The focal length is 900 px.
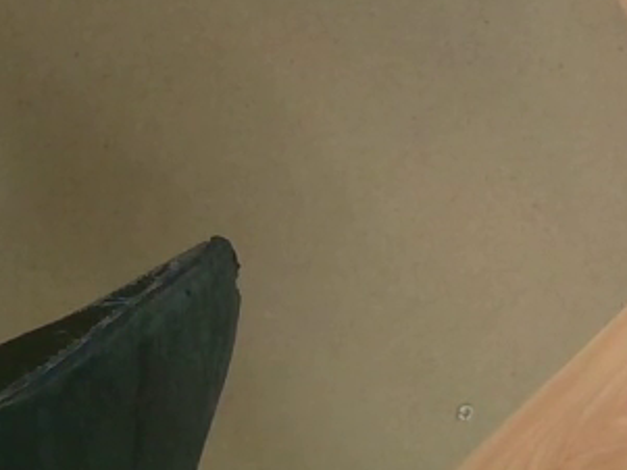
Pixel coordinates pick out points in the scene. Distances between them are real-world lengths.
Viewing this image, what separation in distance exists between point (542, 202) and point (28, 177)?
0.456ft

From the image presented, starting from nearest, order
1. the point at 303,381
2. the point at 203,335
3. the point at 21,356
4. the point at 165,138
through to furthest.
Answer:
the point at 21,356 → the point at 203,335 → the point at 165,138 → the point at 303,381

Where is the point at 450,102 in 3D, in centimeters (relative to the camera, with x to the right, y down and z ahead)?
(3.9, -3.7, 24.9)

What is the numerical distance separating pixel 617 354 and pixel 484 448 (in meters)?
0.053

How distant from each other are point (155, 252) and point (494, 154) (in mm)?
96

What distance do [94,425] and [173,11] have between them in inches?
5.74

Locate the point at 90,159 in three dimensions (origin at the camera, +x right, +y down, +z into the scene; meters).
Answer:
(-0.053, -0.019, 0.234)

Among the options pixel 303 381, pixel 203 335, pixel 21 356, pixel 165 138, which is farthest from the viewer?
pixel 303 381

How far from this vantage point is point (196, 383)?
0.448 feet

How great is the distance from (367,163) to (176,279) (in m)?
0.127

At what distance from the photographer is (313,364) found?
26.2 centimetres

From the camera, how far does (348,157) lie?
247mm

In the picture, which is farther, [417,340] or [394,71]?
[417,340]

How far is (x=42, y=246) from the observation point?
23.8 cm

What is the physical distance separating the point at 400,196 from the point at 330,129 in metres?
0.028

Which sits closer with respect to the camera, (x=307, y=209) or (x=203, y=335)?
(x=203, y=335)

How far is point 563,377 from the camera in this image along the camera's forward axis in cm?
28.5

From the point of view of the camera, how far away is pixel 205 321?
0.458 ft

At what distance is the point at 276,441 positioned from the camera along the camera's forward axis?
266 millimetres

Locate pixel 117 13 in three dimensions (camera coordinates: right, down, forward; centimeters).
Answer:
(-4.6, -5.4, 22.6)

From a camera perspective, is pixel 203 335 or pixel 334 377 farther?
pixel 334 377

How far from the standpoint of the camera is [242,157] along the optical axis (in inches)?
9.52

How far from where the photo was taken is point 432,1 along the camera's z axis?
0.240 meters
